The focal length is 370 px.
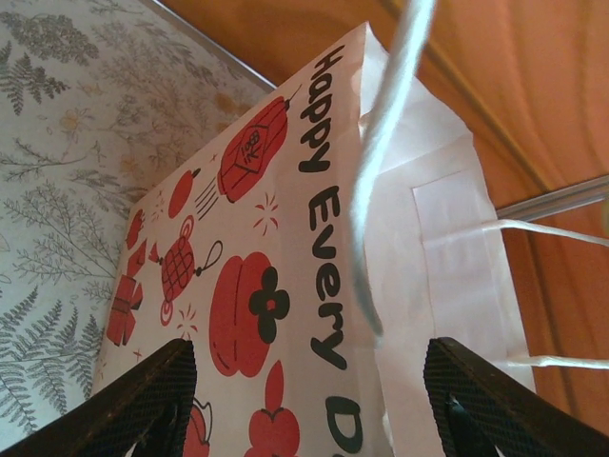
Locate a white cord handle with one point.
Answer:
(369, 162)

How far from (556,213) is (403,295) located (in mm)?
732

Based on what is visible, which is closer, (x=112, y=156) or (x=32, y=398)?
(x=32, y=398)

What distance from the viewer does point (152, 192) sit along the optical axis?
0.304m

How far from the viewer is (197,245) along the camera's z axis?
0.674ft

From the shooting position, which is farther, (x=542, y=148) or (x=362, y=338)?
(x=542, y=148)

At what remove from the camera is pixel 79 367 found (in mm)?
274

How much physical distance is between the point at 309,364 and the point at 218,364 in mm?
59

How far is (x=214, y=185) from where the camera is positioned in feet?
0.694

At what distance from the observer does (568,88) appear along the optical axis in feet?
1.820

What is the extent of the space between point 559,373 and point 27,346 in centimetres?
81.6

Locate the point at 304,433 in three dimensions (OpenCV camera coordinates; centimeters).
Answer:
(0.0, 6.7, 12.0)

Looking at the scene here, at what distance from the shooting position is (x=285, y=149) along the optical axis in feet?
0.545

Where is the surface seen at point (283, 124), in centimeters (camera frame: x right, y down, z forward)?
(-1.0, -4.8, 17.4)

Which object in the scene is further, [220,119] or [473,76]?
[473,76]

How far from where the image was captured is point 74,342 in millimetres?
277

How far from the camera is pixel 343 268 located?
116mm

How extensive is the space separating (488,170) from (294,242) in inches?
28.44
